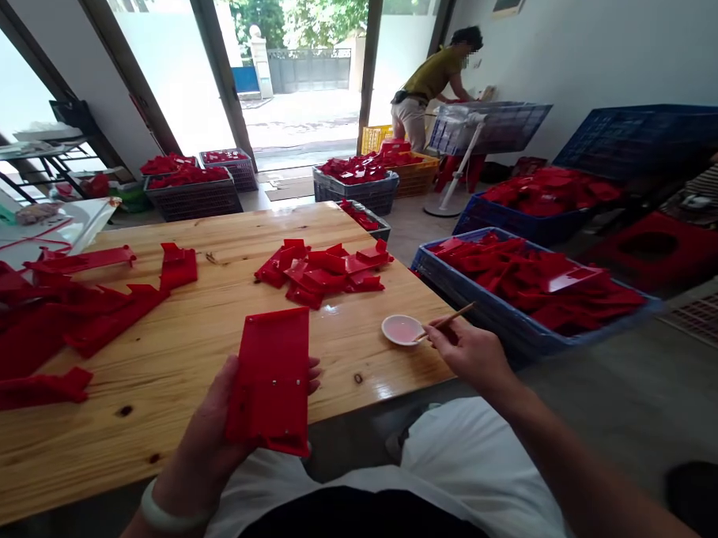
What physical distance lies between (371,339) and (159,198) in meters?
2.042

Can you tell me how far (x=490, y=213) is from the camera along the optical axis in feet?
5.405

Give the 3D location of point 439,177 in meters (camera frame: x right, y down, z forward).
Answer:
(0.782, -1.223, 2.663)

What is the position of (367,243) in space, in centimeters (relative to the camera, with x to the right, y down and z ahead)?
(1.7, -8.9, 65.8)

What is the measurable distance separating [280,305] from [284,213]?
18.38 inches

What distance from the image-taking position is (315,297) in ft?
1.550

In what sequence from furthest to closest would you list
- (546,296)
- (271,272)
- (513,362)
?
(513,362) > (546,296) > (271,272)

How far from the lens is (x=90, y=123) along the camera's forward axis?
1635 mm

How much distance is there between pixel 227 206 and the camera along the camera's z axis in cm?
200.1

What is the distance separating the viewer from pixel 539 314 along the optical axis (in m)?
0.934

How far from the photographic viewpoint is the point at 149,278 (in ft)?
1.605

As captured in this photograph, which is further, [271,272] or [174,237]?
[174,237]

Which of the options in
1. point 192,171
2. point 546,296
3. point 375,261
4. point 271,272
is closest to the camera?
point 271,272

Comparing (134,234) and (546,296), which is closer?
(134,234)

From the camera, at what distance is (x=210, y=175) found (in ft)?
5.743

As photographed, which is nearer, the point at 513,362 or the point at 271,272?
the point at 271,272

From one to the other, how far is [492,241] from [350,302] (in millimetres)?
1068

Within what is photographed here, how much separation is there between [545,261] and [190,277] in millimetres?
1235

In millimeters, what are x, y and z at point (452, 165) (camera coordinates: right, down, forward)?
(787, -1197, 2307)

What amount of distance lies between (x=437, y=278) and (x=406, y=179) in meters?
1.500

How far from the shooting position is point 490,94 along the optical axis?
8.376ft

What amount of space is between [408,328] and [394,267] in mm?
215

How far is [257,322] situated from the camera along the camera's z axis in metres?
0.270
